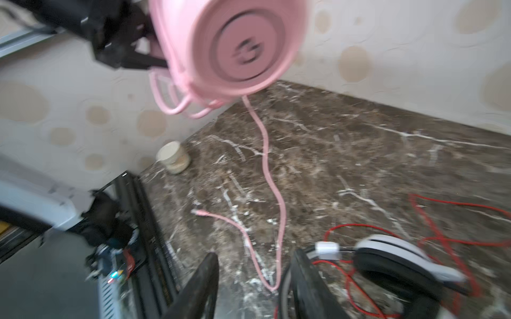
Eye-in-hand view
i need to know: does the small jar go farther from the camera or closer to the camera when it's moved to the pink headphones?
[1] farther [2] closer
[2] closer
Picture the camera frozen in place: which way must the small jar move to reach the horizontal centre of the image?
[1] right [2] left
[1] right
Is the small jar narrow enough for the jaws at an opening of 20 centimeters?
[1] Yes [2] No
[1] Yes
